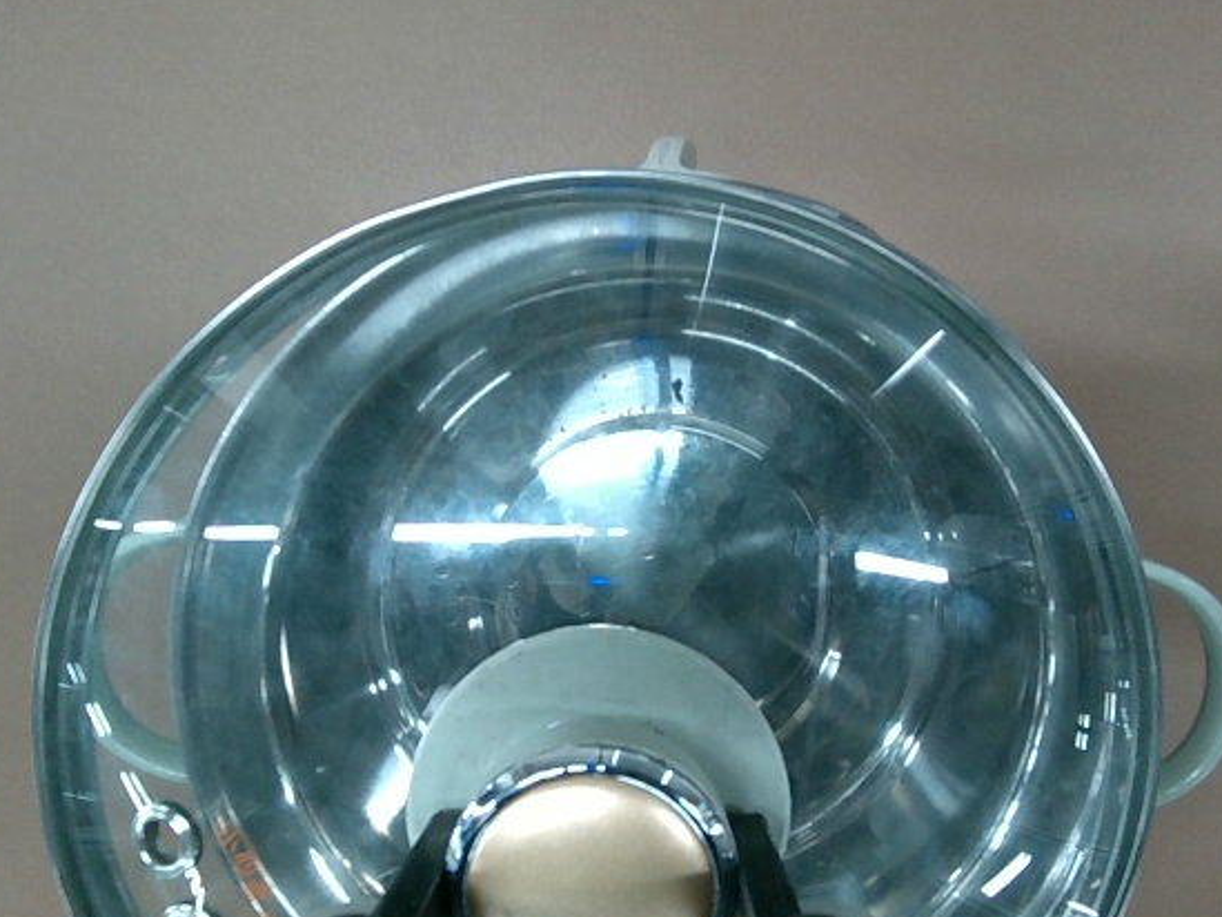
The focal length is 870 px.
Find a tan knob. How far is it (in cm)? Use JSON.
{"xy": [588, 880], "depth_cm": 13.0}
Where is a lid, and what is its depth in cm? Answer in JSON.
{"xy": [668, 406], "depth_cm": 20.0}
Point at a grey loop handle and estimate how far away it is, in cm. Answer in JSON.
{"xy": [1203, 751], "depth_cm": 23.0}
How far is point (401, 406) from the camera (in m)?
0.193
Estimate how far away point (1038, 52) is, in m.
0.315
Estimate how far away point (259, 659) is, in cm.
19.4
